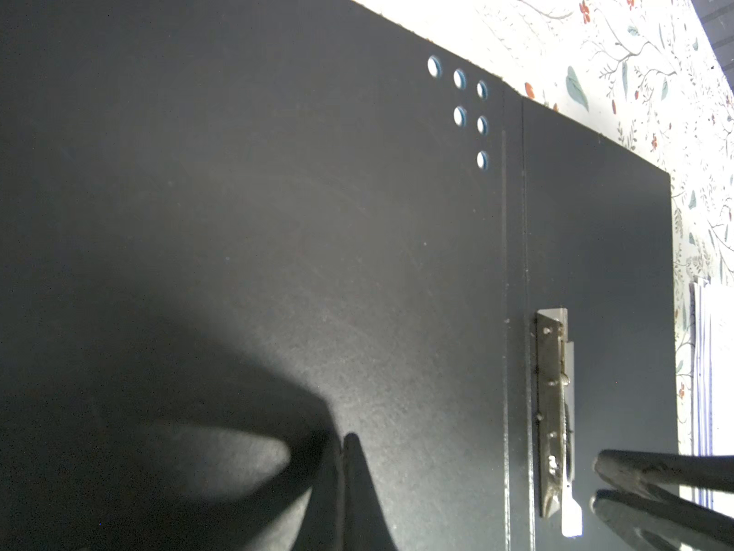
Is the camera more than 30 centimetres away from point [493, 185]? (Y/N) N
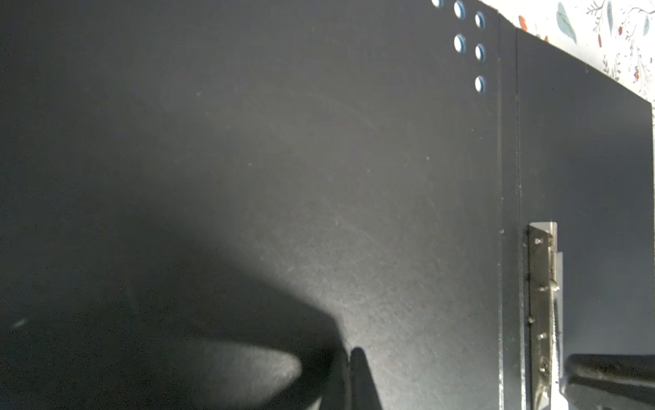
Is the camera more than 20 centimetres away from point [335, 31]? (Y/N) N
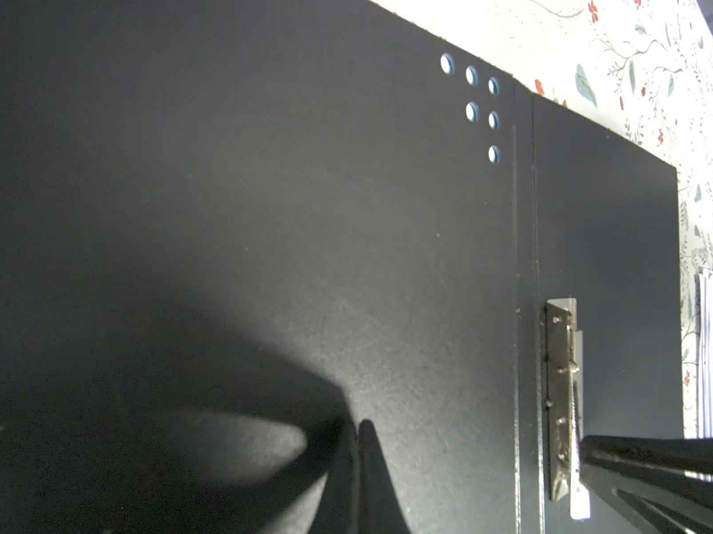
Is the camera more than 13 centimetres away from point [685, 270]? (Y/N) Y
